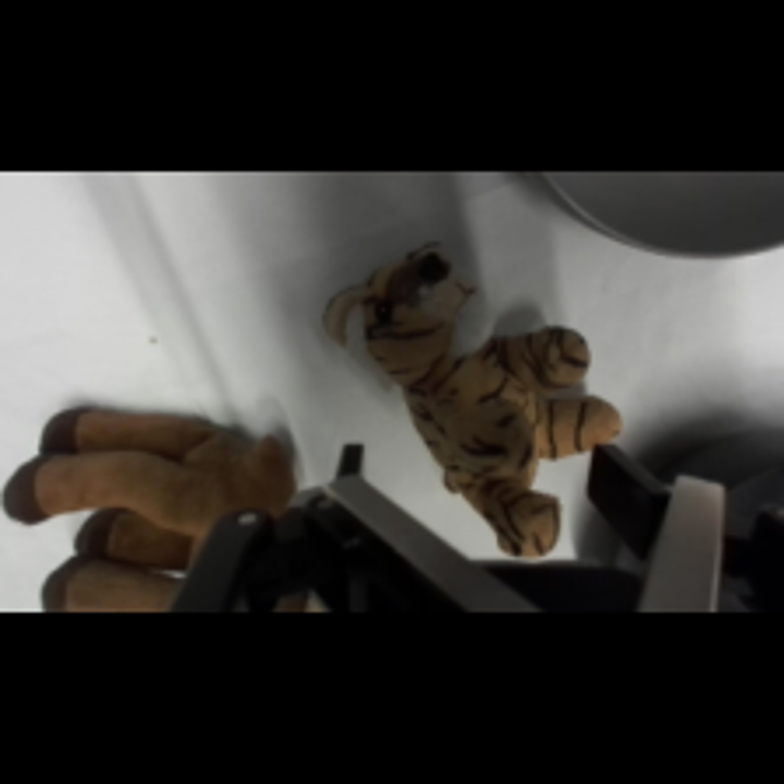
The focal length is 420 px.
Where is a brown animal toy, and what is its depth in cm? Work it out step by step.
Pixel: (488, 418)
Edges: (424, 439), (565, 329)
Span in the image = sqrt((565 - 424)^2 + (439 - 329)^2) = 179 px
Real span ≈ 7.7 cm
Depth = focal length * real span / span in the image = 420 * 7.7 / 179 = 18.1 cm
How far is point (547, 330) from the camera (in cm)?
18.2
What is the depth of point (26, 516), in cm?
19.1
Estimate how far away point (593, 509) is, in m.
0.262
